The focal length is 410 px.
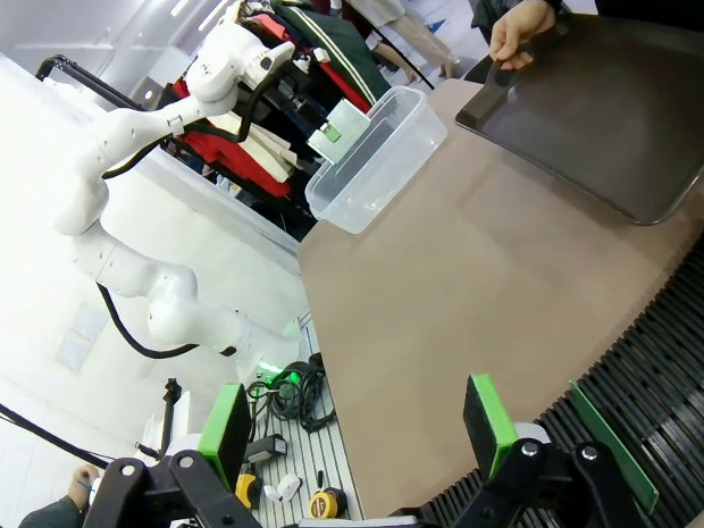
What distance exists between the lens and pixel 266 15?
5.289ft

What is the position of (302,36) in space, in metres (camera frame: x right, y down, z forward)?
(-0.219, -1.012, 1.629)

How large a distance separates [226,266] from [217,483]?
6.801 ft

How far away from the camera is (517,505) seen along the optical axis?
0.253ft

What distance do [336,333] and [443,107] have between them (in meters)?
0.57

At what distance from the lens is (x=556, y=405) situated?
13.46 inches

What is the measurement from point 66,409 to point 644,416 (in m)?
2.97

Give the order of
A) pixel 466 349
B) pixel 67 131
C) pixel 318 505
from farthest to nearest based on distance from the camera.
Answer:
pixel 67 131
pixel 318 505
pixel 466 349

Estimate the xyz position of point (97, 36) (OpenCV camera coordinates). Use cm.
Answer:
(-226.2, -203.3, 274.2)

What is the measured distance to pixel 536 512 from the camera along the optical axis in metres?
0.29

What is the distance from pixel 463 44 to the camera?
114.58 inches

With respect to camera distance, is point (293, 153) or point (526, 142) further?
point (293, 153)

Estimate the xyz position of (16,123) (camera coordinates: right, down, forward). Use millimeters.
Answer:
(-1593, -678, 1391)

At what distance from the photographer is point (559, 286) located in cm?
42.5

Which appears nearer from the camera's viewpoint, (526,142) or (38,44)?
(526,142)

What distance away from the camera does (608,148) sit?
0.40 meters

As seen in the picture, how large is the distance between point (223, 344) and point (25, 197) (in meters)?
1.52

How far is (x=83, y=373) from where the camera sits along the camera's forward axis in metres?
2.12

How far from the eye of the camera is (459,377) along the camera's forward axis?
1.538 feet

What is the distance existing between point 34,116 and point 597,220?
213.6 cm

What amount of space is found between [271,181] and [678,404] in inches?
83.71

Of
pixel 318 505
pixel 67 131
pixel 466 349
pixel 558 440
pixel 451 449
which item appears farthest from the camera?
pixel 67 131

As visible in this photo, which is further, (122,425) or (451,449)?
(122,425)
